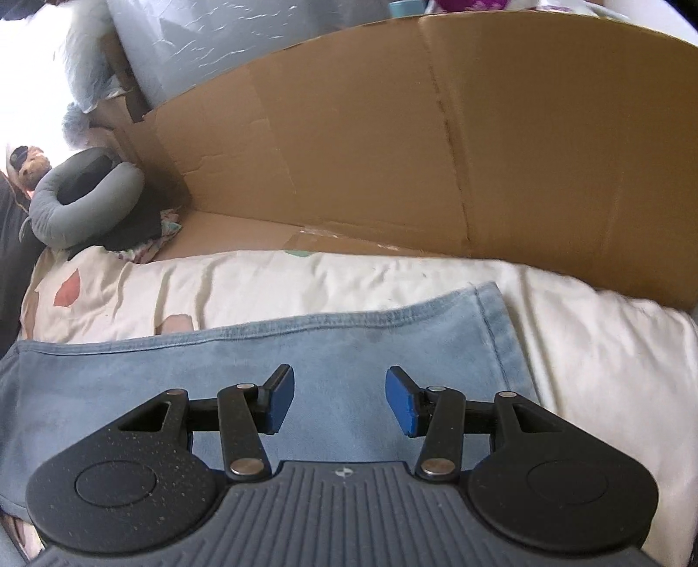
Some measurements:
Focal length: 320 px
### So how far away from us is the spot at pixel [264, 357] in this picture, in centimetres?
25.3

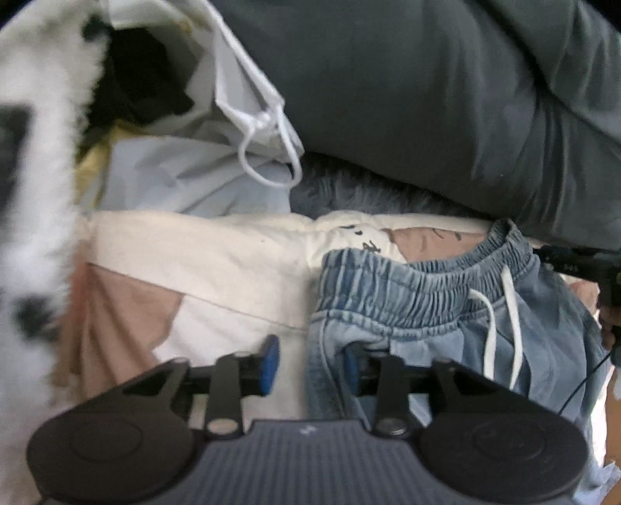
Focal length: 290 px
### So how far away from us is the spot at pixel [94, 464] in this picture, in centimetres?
3.8

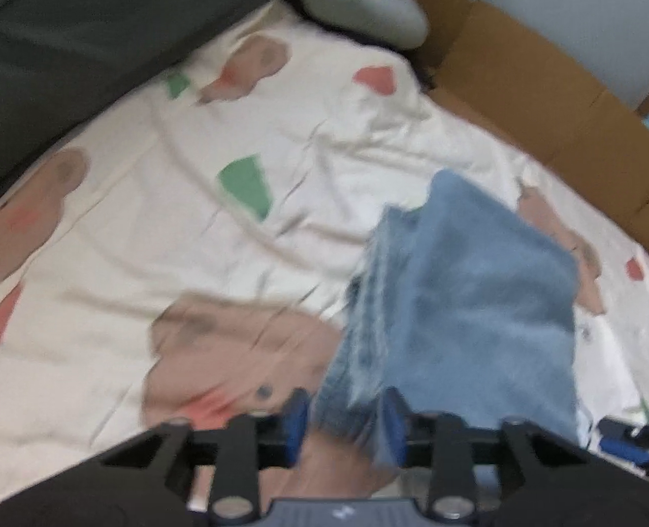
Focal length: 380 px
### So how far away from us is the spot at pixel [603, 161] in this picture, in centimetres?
54.5

